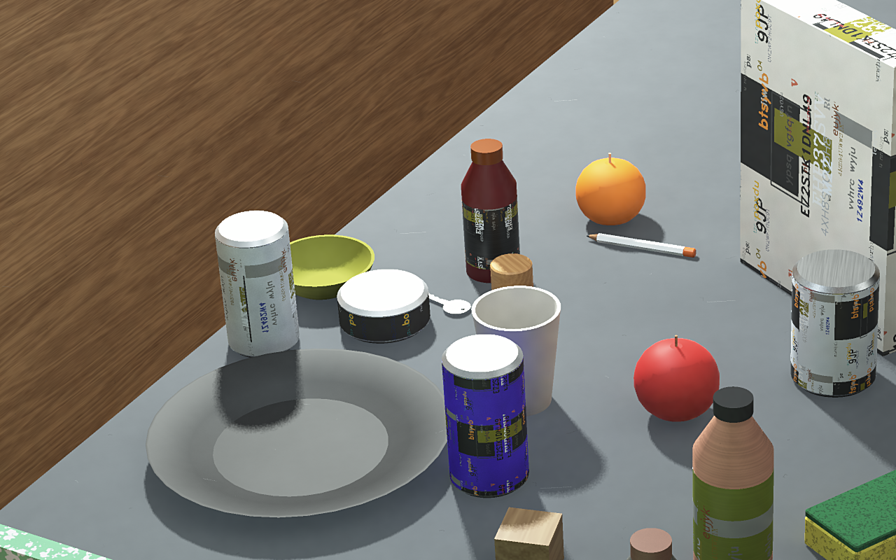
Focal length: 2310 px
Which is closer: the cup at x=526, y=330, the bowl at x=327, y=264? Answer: the cup
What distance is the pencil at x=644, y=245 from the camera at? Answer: 2.25 metres
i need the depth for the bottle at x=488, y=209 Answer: 2.17 metres
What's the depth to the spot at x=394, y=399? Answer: 2.02 metres
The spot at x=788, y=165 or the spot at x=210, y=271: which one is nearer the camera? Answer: the spot at x=788, y=165
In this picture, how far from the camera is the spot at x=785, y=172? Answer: 2.10 metres
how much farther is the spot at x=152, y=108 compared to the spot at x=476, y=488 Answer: 0.66 metres
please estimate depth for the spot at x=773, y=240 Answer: 2.16 metres
